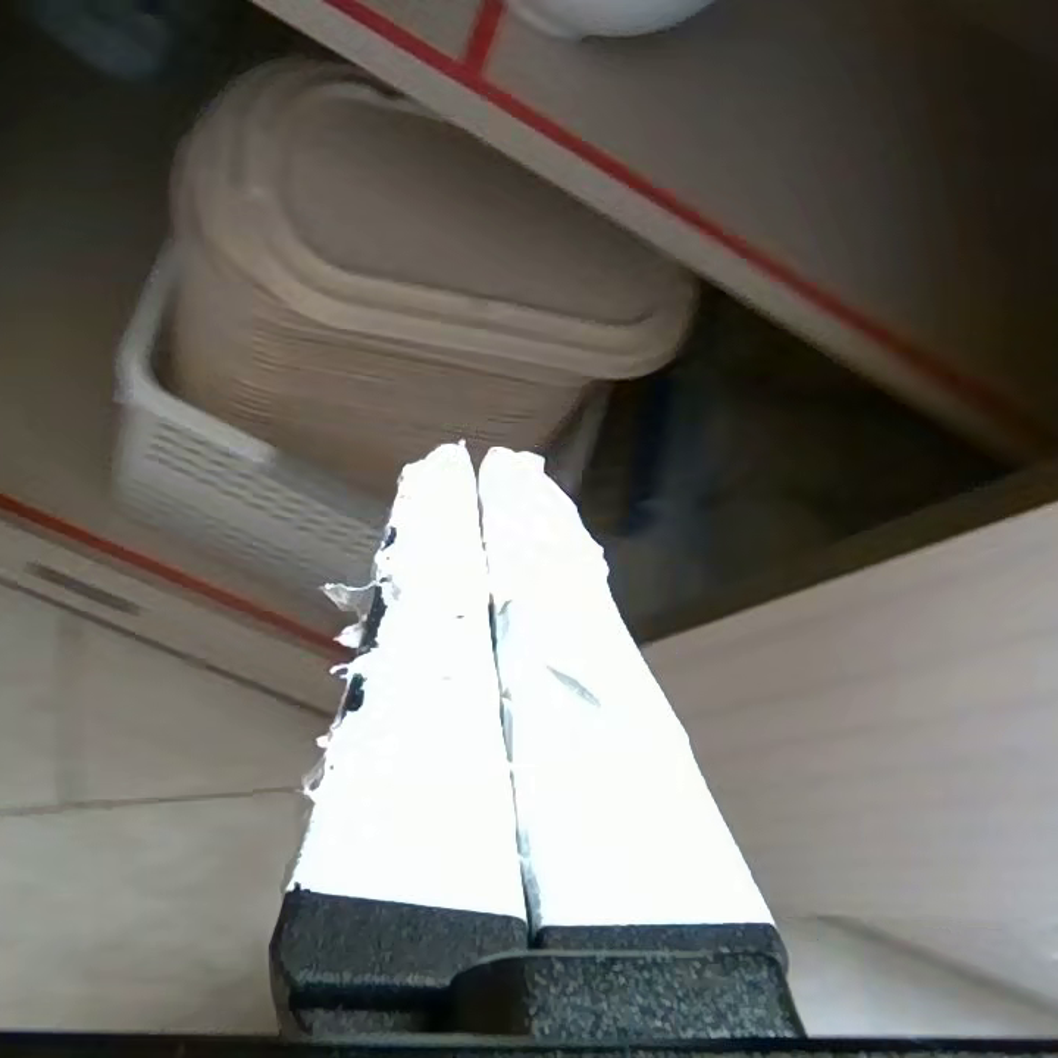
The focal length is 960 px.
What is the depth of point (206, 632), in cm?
66.1
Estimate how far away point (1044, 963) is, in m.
0.770
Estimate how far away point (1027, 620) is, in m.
0.311
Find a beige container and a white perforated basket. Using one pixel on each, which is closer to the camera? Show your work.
Beige container: pixel (416, 299), depth ~ 42.6 cm
White perforated basket: pixel (207, 482), depth ~ 58.5 cm
Compare the depths: 42.6 < 58.5
Closer: beige container
